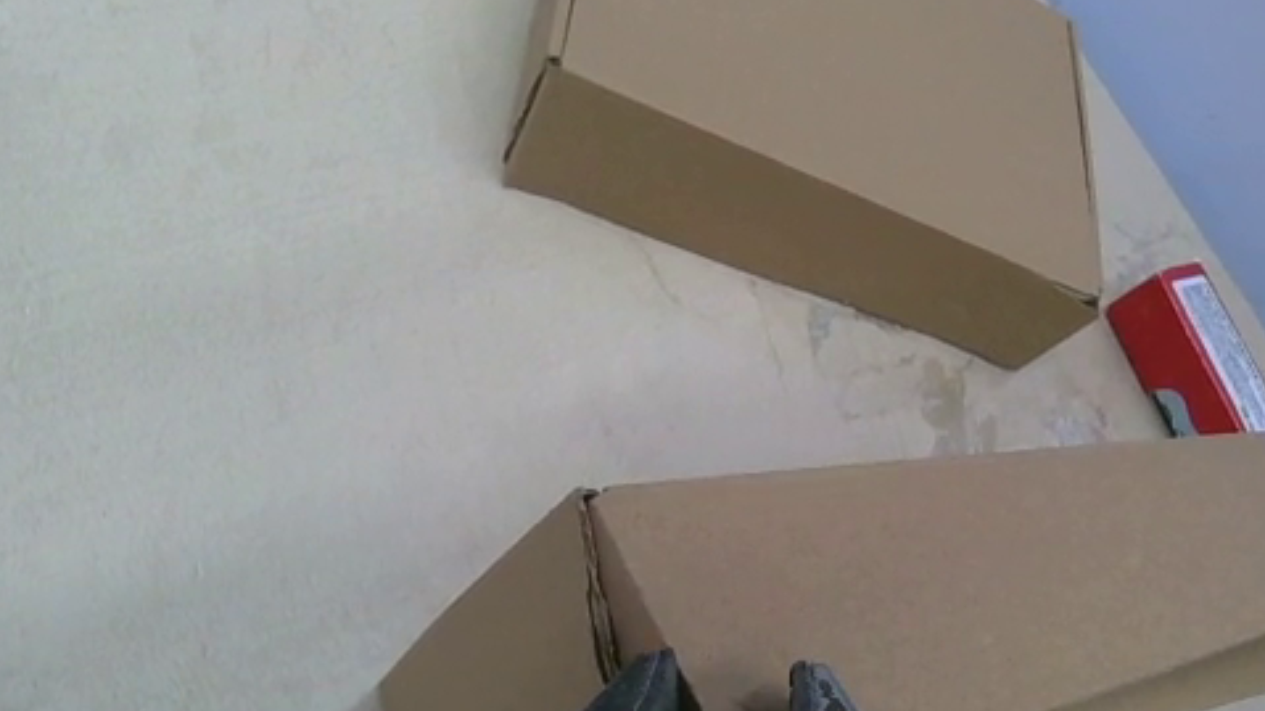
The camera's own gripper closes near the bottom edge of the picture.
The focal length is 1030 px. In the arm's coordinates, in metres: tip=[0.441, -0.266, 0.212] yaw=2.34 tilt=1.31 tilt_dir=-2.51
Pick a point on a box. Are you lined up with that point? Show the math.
Box: pixel (780, 85)
Where the gripper would land if it went straight down: (729, 681)
Offset right in the picture ≈ 0.077 m
Offset up in the picture ≈ 0.288 m
Picture right, in the arm's axes = (cos(yaw), sin(yaw)) = (cos(2.34), sin(2.34)) = (-0.696, 0.718)
Picture up, in the arm's axes = (-sin(yaw), cos(yaw)) = (-0.718, -0.696)
Move = offset right × picture right + offset up × picture up = 0.077 × (-0.696, 0.718) + 0.288 × (-0.718, -0.696) = (-0.260, -0.145) m
Goal = tip + move = (0.441, -0.266) + (-0.260, -0.145) = (0.181, -0.411) m
Distance to move = √((-0.260)² + (-0.145)²) = 0.298 m
Lined up (within 0.02 m)? 0.298 ≥ 0.02, so no
